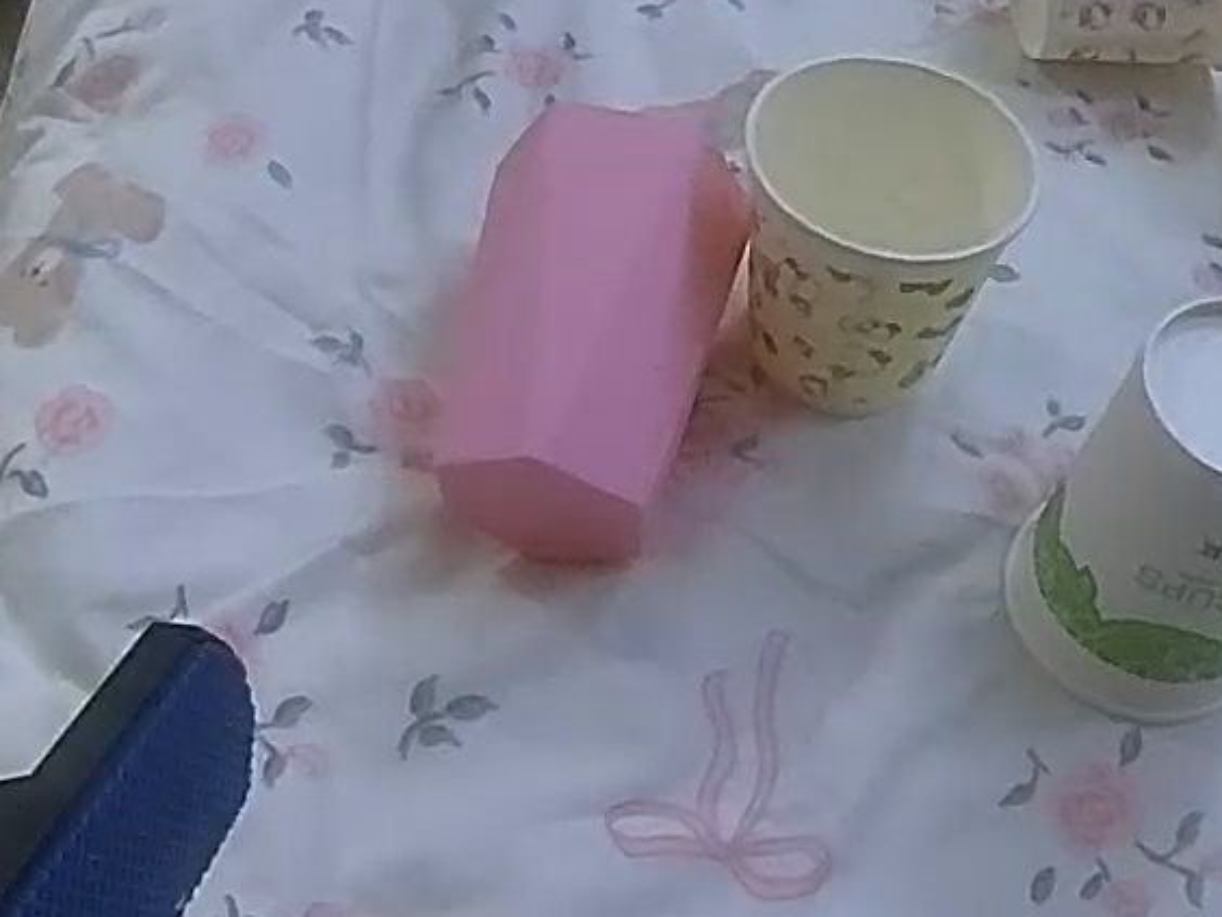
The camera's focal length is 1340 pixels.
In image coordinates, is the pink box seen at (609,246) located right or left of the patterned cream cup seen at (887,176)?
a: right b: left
b
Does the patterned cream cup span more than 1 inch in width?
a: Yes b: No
a
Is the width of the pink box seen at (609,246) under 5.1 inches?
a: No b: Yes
b
